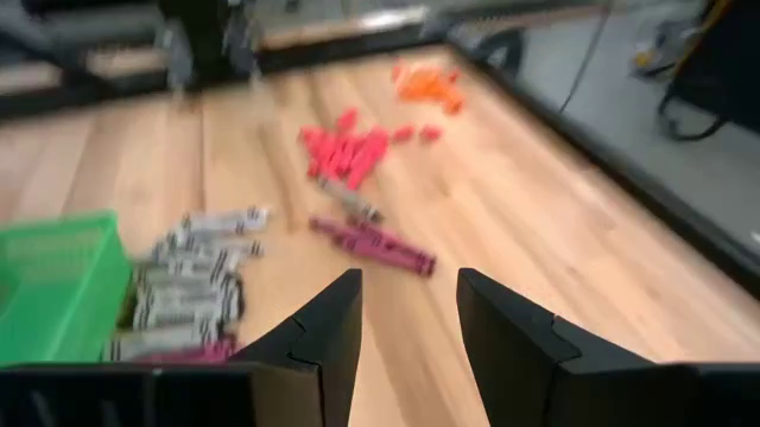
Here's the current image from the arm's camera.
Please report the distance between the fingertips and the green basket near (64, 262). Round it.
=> roughly 32 cm
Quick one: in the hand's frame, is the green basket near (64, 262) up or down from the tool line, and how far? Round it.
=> 9 cm down
